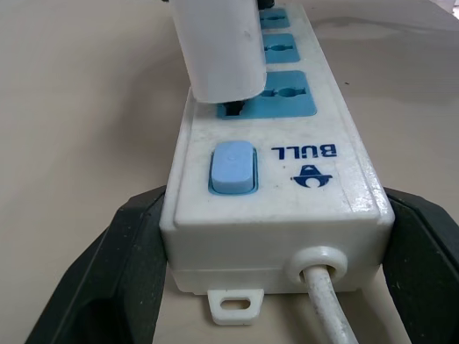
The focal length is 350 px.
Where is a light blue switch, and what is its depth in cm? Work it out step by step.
Pixel: (233, 173)
Opposite edges: (211, 168), (254, 168)
Apparent span = 254 - 211 = 43 px
Actual span: about 1.1 cm
Distance = focal length * actual span / apparent span = 350 * 1.1 / 43 = 9.0 cm
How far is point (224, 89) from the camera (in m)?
0.10
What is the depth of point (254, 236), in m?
0.08
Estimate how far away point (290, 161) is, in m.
0.10
